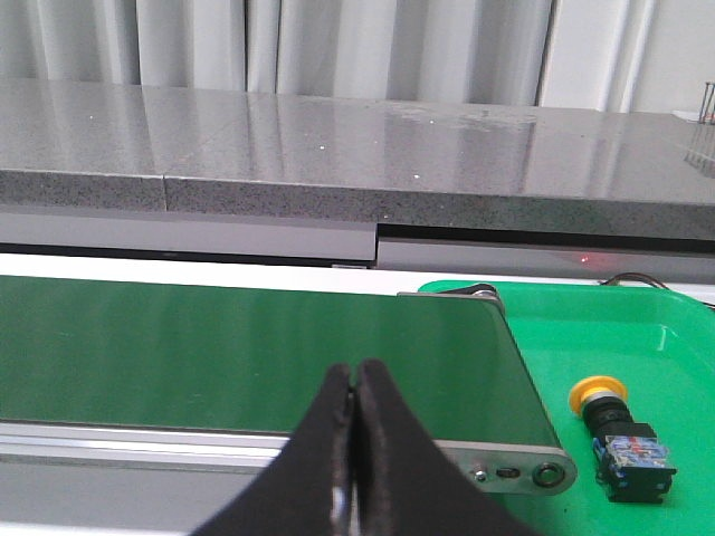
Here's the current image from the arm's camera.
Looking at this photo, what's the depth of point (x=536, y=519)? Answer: roughly 12.5 inches
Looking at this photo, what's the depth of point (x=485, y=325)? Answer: roughly 14.8 inches
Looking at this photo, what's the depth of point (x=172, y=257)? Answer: roughly 24.1 inches
